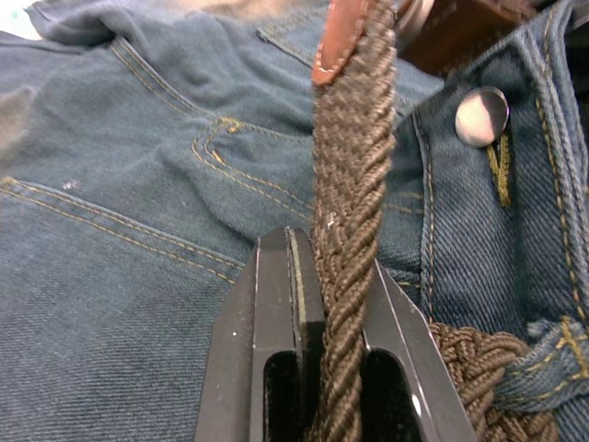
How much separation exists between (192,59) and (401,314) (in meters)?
0.22

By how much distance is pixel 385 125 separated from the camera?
68 millimetres

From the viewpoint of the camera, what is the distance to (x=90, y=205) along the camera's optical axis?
0.526 ft

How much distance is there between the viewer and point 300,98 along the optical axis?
20.2 centimetres

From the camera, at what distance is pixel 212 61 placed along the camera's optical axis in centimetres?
23.0

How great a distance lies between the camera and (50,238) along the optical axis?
0.494 feet

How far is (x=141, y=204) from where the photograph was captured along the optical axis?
0.16 metres

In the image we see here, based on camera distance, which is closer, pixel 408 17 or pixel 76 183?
pixel 408 17

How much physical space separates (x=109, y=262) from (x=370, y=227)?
116 millimetres

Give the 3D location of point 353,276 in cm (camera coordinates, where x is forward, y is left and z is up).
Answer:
(6.2, -1.0, -1.0)

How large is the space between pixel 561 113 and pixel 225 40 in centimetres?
21.6

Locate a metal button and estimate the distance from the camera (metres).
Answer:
(483, 117), 0.107 metres

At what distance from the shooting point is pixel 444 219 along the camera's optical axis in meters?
0.11

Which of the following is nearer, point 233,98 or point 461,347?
point 461,347

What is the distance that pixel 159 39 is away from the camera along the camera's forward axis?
0.763ft

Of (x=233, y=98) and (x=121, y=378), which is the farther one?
(x=233, y=98)

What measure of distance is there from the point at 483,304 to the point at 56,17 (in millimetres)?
374

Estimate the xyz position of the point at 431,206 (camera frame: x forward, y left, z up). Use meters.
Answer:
(0.114, -0.044, 0.004)
